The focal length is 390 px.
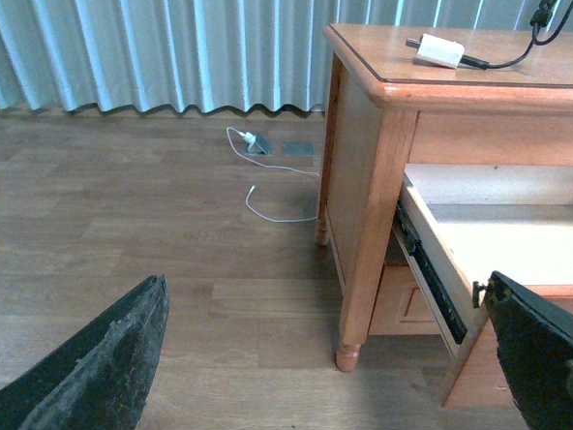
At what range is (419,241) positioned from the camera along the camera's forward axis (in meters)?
0.42

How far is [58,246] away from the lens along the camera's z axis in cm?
95.9

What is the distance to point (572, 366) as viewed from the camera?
72mm

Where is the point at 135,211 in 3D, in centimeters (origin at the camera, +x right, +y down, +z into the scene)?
(-43.2, -1.0, 109.4)

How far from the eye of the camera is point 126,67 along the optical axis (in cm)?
164.0

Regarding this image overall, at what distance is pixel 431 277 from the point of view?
391mm

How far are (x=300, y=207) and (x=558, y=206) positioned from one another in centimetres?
66.8

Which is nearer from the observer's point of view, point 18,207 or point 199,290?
point 199,290

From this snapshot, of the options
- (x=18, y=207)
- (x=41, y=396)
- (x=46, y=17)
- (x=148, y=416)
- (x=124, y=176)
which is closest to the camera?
(x=41, y=396)

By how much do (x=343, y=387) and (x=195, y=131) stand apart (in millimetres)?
1244

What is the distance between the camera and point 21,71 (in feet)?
5.27

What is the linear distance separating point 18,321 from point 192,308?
342mm

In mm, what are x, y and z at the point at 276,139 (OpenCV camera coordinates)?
(-41, -303, 1560)

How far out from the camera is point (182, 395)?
640mm

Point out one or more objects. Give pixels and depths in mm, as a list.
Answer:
- floor socket (257, 144): 1488 mm

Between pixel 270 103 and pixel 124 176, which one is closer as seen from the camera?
pixel 124 176

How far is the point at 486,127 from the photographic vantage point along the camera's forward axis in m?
0.41

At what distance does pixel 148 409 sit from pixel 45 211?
0.73 m
